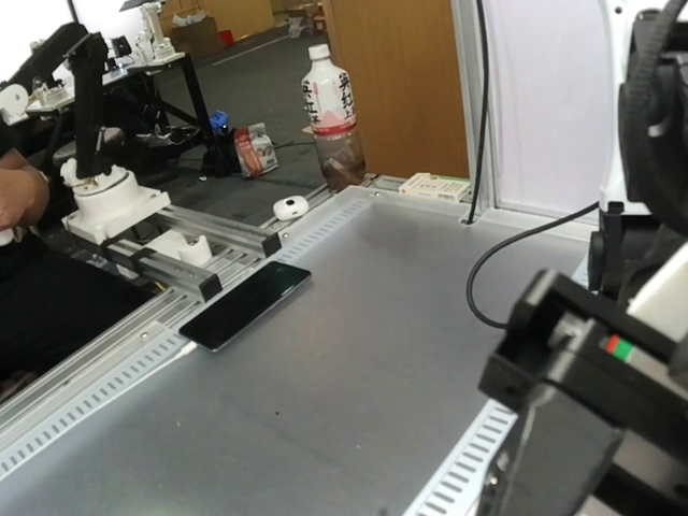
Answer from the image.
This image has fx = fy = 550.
(1) What's the 3D distance the point at (17, 400) to the point at (400, 414), in meters?
Solution: 0.440
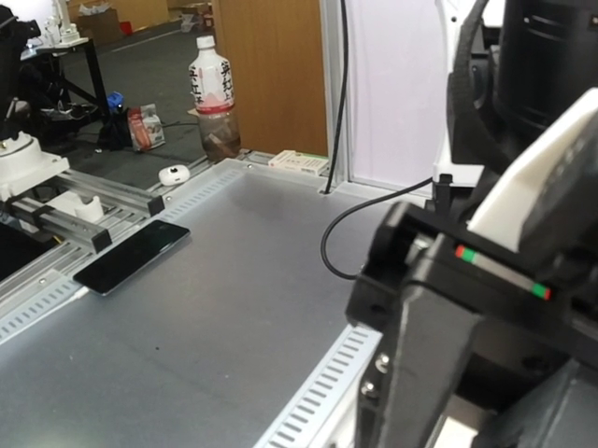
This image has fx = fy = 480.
(2) What's the 3D distance the point at (236, 304) to the point at (207, 433), in meters?
Solution: 0.168
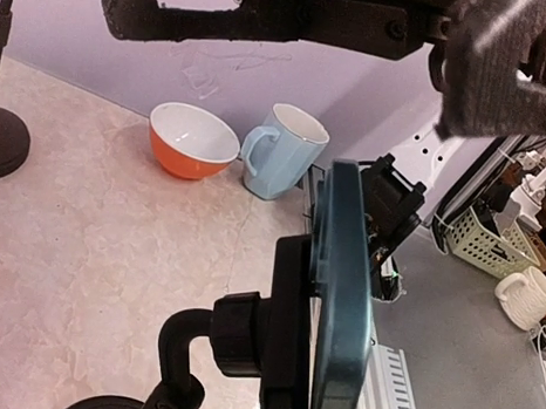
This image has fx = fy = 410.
(3) What's the 3D distance the point at (253, 192) to the point at (38, 36), in meters?
Solution: 0.435
